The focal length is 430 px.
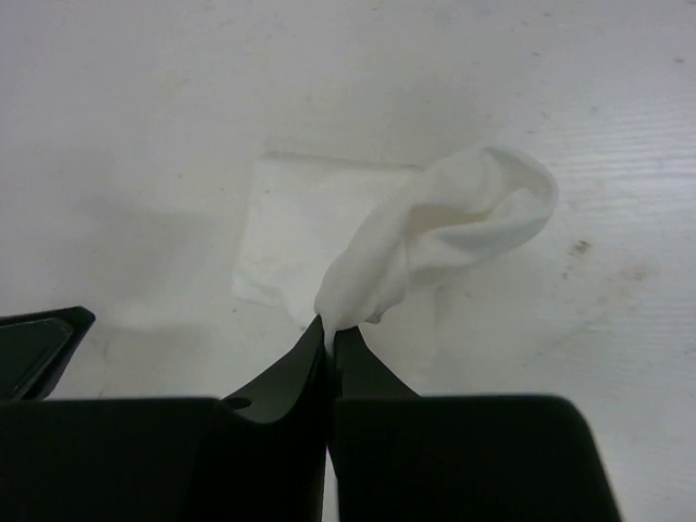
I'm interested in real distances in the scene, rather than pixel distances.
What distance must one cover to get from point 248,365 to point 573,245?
26.0 cm

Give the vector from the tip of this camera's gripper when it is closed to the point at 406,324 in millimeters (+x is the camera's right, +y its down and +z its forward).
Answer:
(44, 22, 145)

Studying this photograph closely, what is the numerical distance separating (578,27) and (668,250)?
13.7 centimetres

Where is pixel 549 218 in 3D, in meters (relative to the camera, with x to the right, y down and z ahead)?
(0.117, -0.027, 0.250)

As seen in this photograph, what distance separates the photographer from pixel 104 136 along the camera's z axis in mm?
443

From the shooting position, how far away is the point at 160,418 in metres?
0.033

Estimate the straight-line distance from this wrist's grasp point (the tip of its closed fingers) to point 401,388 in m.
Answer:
0.069

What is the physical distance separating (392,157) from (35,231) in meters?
0.456

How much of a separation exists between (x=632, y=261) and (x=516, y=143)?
95mm

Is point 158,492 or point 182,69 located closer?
point 158,492

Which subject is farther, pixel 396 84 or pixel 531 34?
pixel 396 84

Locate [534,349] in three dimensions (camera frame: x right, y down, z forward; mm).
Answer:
(112, 51, 258)

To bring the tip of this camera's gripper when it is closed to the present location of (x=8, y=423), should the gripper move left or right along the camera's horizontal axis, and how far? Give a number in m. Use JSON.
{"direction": "left", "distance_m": 0.022}

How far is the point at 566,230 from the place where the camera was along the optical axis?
0.249 m

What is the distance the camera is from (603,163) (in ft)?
0.789

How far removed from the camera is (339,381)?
87 mm

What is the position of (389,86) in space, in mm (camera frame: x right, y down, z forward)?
(28, -125, 299)

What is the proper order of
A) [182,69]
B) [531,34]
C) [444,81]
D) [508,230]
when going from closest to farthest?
[508,230]
[531,34]
[444,81]
[182,69]

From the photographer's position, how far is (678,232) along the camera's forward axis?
0.225 m

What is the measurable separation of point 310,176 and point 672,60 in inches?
9.09

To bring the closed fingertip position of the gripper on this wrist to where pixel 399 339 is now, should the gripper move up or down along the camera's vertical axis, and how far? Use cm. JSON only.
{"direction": "down", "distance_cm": 3.3}

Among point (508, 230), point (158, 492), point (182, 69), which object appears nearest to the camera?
point (158, 492)

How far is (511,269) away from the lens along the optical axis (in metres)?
0.263

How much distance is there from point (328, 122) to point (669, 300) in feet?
0.803

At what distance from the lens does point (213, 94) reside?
14.71 inches

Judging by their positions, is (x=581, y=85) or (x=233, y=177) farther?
(x=233, y=177)

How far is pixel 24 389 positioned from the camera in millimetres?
232
